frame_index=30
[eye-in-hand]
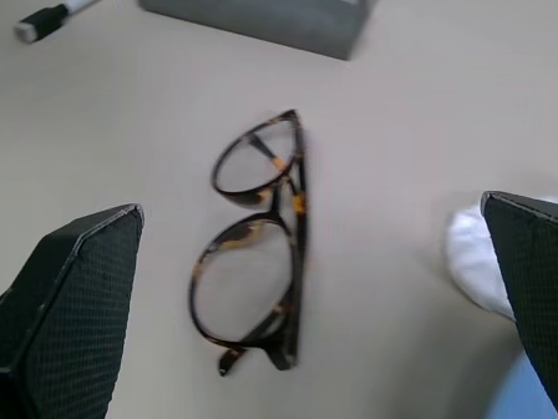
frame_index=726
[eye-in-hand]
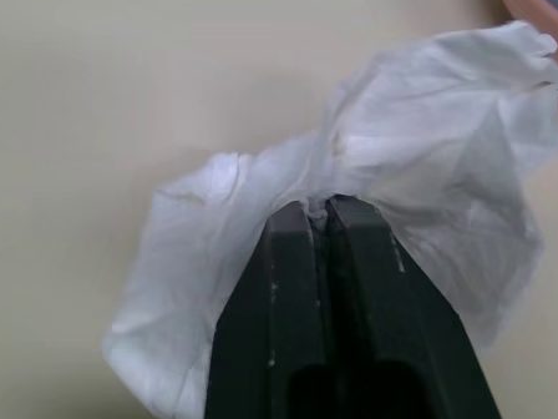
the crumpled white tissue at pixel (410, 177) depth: 10 centimeters
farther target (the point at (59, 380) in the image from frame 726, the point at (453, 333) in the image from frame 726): The point at (59, 380) in the image from frame 726
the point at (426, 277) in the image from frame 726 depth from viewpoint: 7 centimeters
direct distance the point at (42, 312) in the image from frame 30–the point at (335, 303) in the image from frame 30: 15 centimeters
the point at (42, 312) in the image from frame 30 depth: 6 centimeters
